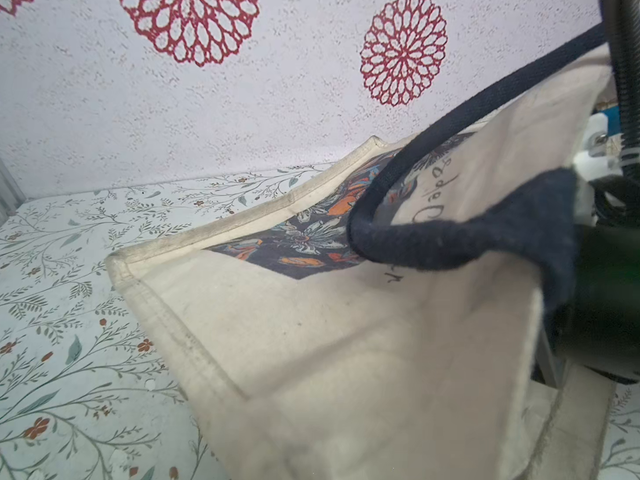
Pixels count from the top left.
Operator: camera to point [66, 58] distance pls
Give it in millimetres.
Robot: I'd estimate 433mm.
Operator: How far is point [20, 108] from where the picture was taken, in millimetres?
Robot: The depth is 455mm.
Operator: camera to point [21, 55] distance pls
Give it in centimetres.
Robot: Close to 41.9cm.
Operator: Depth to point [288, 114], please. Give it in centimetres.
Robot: 55.7cm from the camera.
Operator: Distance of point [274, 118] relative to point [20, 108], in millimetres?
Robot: The distance is about 396mm.
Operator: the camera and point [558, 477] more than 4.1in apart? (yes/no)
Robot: yes
